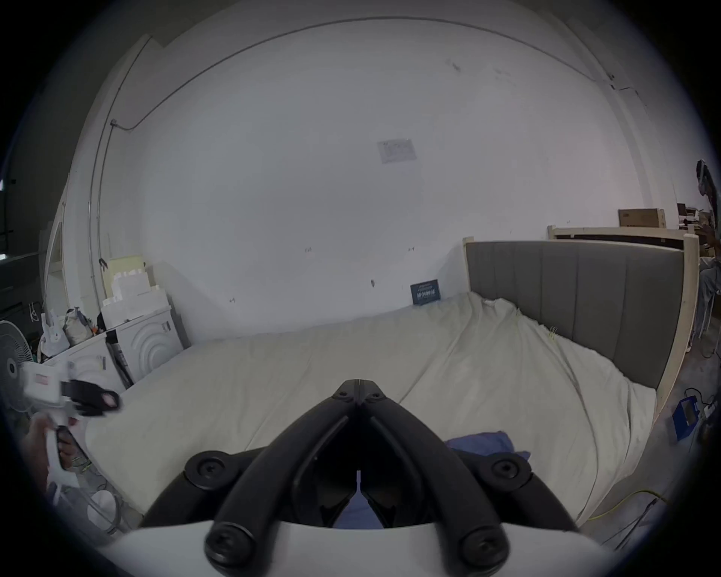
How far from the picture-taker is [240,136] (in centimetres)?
110.2

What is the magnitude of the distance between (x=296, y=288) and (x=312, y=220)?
0.430 metres

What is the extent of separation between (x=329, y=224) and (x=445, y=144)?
93.5 centimetres

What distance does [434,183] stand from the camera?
1.172 metres

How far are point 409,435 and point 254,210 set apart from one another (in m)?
1.458

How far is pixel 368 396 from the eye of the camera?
8.7cm

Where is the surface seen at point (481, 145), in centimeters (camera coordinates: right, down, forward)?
(84.2, -99.7, 110.8)

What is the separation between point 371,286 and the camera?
128.3cm

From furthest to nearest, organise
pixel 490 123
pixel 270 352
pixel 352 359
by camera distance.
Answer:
pixel 490 123 > pixel 270 352 > pixel 352 359

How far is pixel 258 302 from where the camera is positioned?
4.309 ft

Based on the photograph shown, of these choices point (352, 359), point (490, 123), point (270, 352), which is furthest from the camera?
point (490, 123)

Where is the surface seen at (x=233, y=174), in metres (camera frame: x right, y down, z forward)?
(-0.873, -0.784, 1.158)

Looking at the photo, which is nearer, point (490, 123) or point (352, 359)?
point (352, 359)

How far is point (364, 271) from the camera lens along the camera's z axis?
1268 mm

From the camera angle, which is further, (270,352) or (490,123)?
(490,123)

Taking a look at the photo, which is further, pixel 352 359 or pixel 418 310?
pixel 418 310

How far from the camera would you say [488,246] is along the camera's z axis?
86.3 centimetres

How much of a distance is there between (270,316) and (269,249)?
1.435ft

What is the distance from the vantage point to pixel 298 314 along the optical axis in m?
1.319

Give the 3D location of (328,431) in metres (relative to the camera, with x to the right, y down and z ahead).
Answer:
(-0.012, 0.052, 0.065)

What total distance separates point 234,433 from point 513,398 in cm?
69.0

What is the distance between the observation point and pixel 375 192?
3.903 feet

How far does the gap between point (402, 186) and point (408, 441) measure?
1330 millimetres
